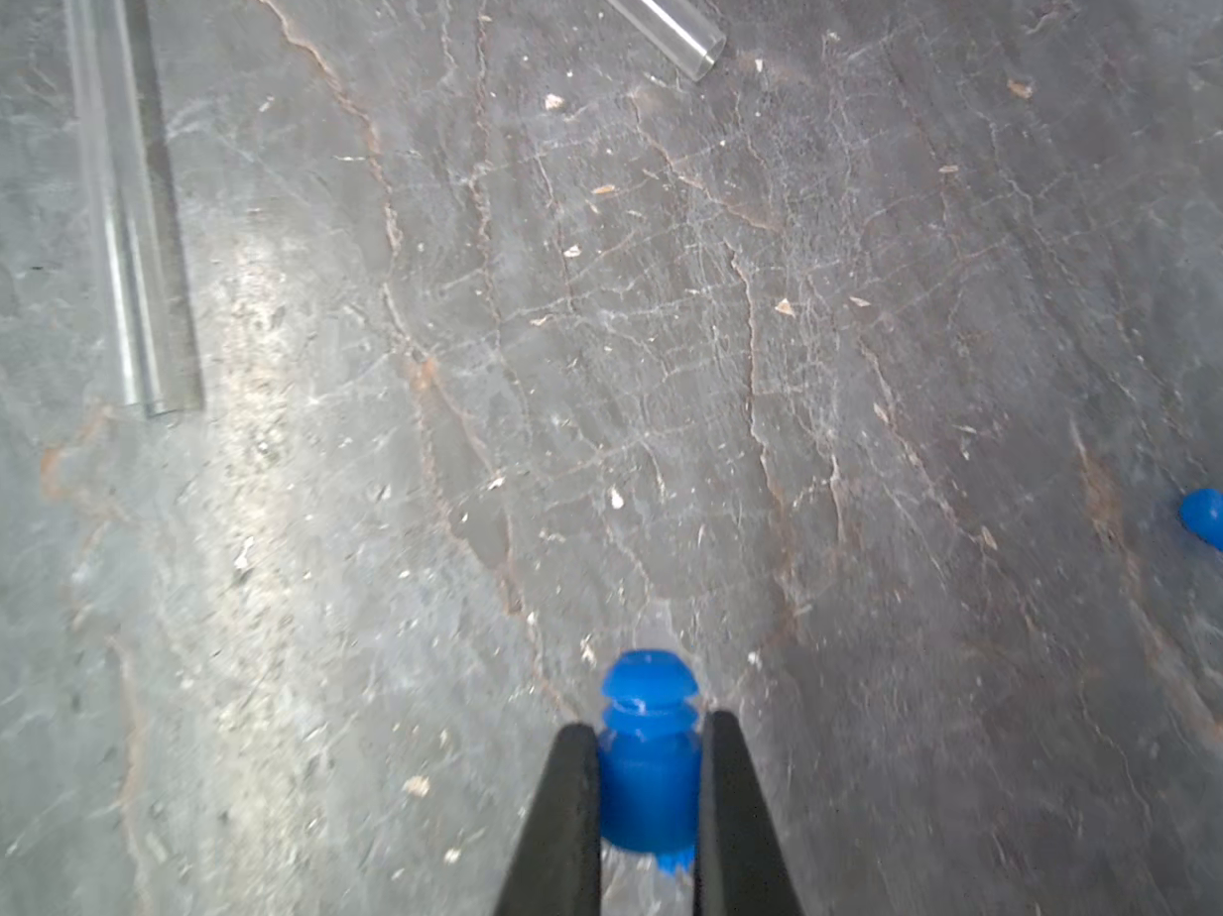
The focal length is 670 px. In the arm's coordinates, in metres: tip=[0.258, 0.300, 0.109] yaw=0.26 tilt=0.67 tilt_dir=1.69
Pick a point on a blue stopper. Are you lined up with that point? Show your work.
Blue stopper: pixel (647, 760)
Where the gripper would land, going straight down: (633, 778)
Offset right in the picture ≈ 0.000 m
Offset up in the picture ≈ 0.004 m
Picture right, in the arm's axes = (cos(yaw), sin(yaw)) = (cos(0.26), sin(0.26)) = (0.966, 0.257)
Picture up, in the arm's axes = (-sin(yaw), cos(yaw)) = (-0.257, 0.966)
Move = offset right × picture right + offset up × picture up = 0.000 × (0.966, 0.257) + 0.004 × (-0.257, 0.966) = (-0.001, 0.004) m
Goal = tip + move = (0.258, 0.300) + (-0.001, 0.004) = (0.257, 0.304) m
Distance to move = √((-0.001)² + 0.004²) = 0.004 m
Lined up (within 0.02 m)? 0.004 < 0.02, so yes
